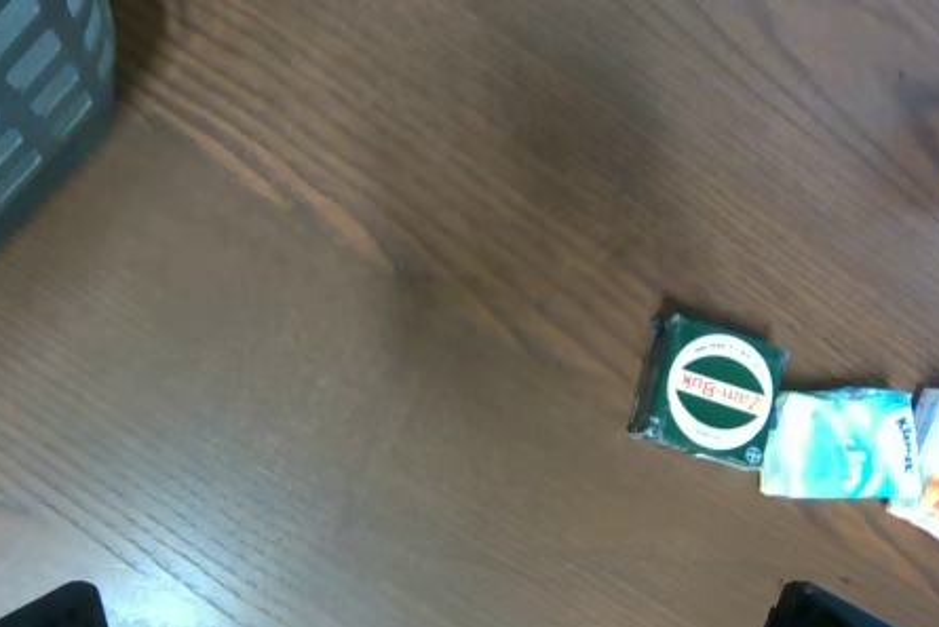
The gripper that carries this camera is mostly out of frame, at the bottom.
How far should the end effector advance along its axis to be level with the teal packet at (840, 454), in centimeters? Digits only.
21.2

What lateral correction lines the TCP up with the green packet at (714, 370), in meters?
right by 0.137

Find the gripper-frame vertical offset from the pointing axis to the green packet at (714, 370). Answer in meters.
down by 0.069

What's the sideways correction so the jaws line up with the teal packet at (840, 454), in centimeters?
right by 20.0

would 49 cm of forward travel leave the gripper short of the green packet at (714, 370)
nope

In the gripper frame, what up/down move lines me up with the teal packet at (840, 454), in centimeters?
down by 10.6

